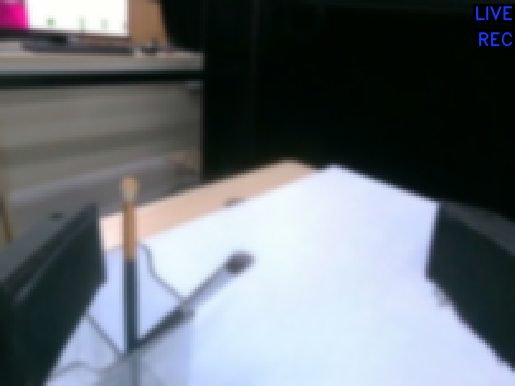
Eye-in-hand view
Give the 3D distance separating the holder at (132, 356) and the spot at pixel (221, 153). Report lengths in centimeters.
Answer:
146 cm
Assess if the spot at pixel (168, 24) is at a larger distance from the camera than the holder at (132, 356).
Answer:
yes
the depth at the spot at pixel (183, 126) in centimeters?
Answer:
190 cm
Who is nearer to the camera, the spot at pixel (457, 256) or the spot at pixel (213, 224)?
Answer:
the spot at pixel (457, 256)
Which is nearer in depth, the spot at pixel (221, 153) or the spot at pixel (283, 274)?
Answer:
the spot at pixel (283, 274)
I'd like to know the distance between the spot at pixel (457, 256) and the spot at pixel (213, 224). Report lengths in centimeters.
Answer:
37 cm
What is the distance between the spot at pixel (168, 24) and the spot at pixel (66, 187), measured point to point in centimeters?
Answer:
118 cm
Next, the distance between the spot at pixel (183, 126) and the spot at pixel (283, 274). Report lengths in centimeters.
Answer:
165 cm
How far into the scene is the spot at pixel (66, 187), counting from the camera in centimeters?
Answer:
159 cm
